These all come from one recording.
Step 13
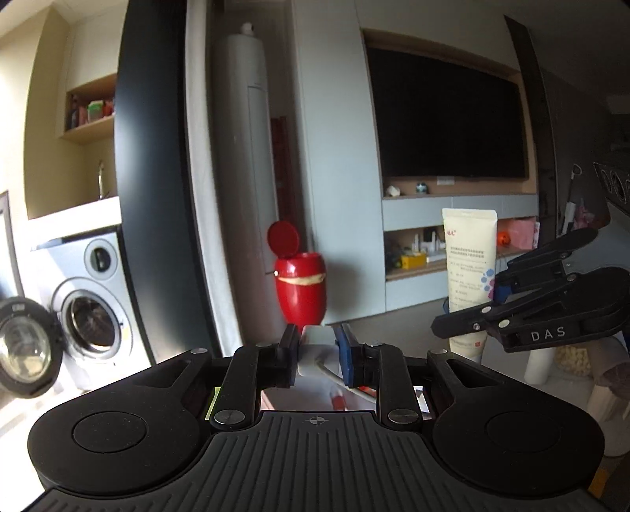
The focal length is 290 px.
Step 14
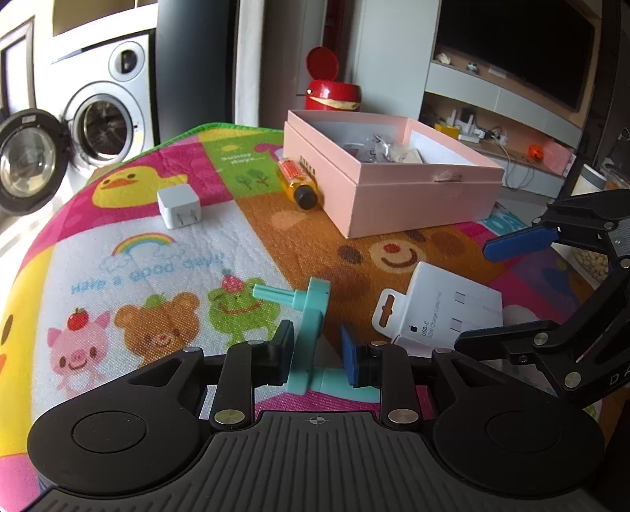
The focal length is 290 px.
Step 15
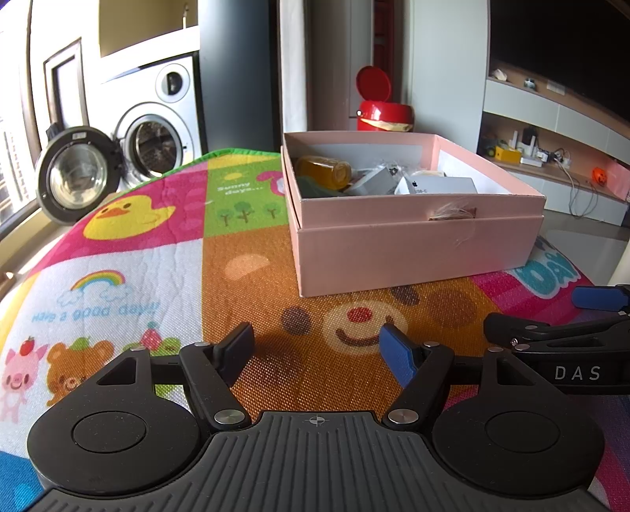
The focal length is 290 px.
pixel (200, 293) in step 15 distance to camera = 198 mm
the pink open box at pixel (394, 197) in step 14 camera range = 241 mm
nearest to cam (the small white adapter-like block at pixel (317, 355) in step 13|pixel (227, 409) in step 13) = pixel (227, 409) in step 13
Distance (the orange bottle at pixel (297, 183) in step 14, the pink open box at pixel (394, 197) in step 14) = 94 mm
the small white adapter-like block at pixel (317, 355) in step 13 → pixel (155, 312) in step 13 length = 1316 mm
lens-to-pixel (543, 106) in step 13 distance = 2075 mm
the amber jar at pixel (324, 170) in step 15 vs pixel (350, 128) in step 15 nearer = the amber jar at pixel (324, 170) in step 15
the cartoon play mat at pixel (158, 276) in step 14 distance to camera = 191 mm
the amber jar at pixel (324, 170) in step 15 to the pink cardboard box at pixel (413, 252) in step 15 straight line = 140 mm
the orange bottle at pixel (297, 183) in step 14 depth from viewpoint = 278 mm
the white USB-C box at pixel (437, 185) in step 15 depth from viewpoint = 220 mm
